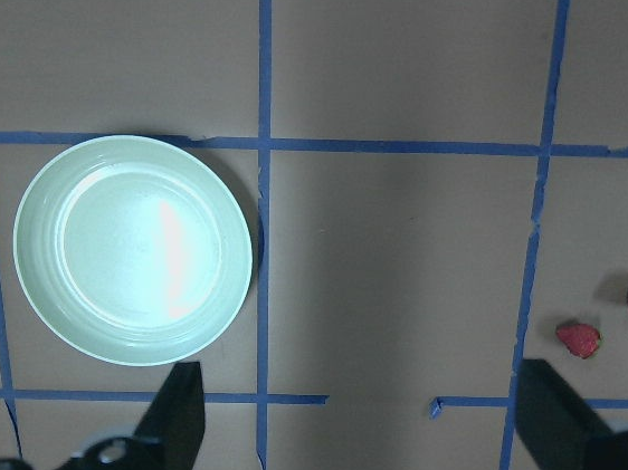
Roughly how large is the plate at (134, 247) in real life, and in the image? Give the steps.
Physical size ≈ 19.5 cm
Edges: (46, 165), (218, 336)
Size in pixels = √((218 − 46)² + (336 − 165)²) = 243 px
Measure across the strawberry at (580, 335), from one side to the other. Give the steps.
Physical size ≈ 2.8 cm
Edges: (568, 348), (591, 325)
Size in pixels = √((591 − 568)² + (348 − 325)²) = 33 px
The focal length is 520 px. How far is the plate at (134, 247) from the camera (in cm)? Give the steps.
Distance = focal length × physical size ÷ size in pixels = 520 × 19.5 ÷ 243 = 41.7 cm
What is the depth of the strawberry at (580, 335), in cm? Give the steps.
Distance = focal length × physical size ÷ size in pixels = 520 × 2.8 ÷ 33 = 44.1 cm
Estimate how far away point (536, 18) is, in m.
0.413
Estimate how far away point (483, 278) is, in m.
0.466
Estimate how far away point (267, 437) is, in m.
0.501
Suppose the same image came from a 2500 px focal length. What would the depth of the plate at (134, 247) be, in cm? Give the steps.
Distance = focal length × physical size ÷ size in pixels = 2500 × 19.5 ÷ 243 = 200.6 cm
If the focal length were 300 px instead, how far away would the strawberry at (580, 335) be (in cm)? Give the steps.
Distance = focal length × physical size ÷ size in pixels = 300 × 2.8 ÷ 33 = 25.5 cm
